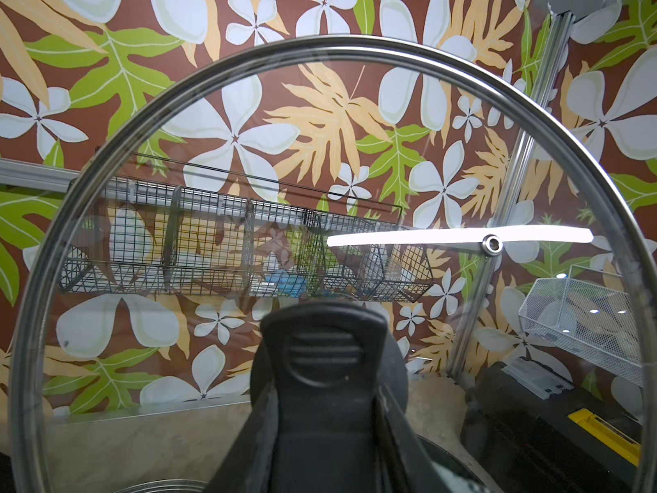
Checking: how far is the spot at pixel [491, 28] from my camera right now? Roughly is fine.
63 cm.
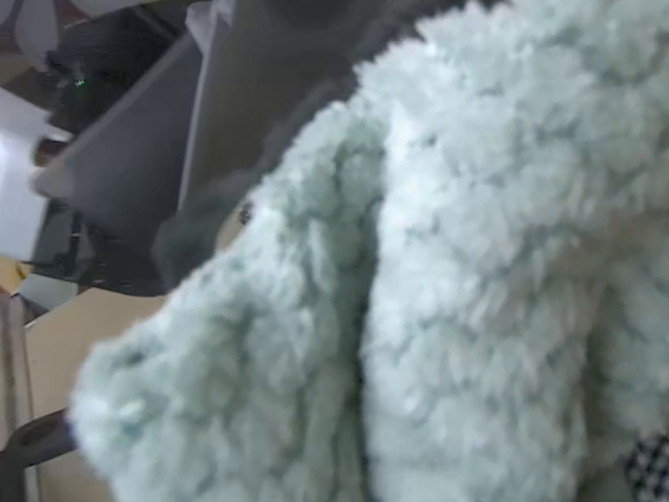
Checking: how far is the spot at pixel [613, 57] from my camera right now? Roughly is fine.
6 cm.
